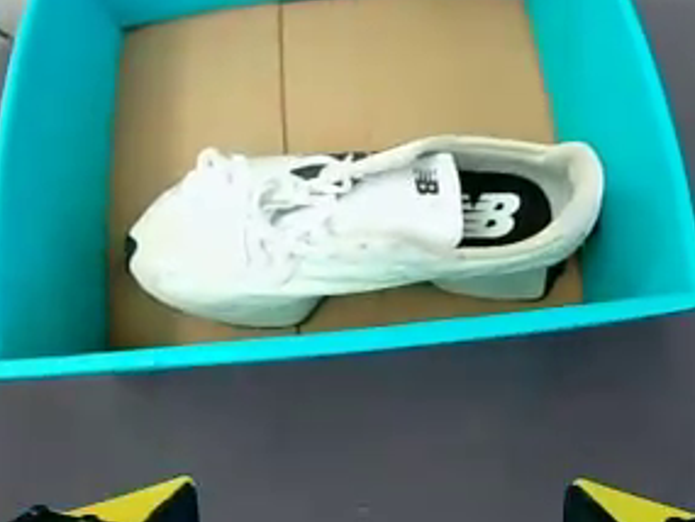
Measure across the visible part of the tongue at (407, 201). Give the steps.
True span ~ 6.2 cm
Edge pixels: (340, 201), (459, 201)
Apparent span = 459 - 340 = 119 px
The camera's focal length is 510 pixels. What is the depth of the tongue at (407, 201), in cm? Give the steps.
Depth = focal length * true span / apparent span = 510 * 6.2 / 119 = 26.6 cm
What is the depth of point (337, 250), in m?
0.255
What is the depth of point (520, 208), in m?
0.315
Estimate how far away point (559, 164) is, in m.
0.267
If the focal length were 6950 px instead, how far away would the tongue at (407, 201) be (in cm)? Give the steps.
Depth = focal length * true span / apparent span = 6950 * 6.2 / 119 = 362.1 cm
